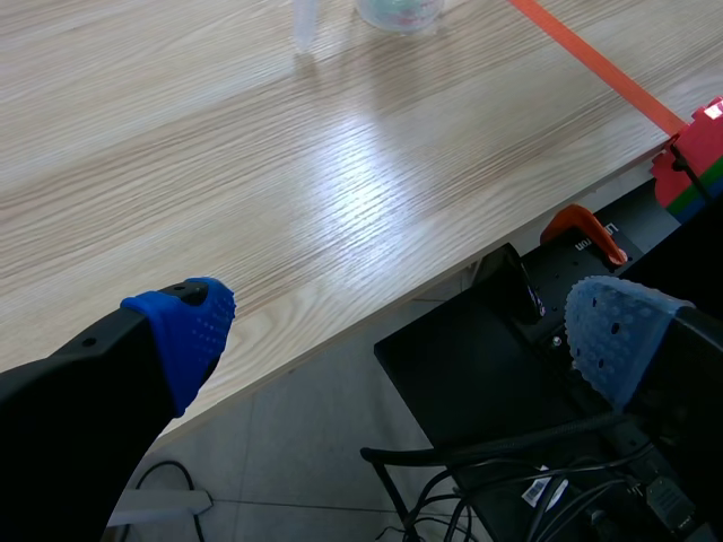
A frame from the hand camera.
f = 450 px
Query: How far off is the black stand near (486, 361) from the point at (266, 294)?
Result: 30.1 cm
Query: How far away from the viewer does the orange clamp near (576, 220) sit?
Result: 54.5 cm
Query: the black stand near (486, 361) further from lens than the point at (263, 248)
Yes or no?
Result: Yes
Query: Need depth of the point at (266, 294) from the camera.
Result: 26.3 cm
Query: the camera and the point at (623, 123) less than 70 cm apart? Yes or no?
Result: Yes
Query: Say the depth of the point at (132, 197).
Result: 29.1 cm
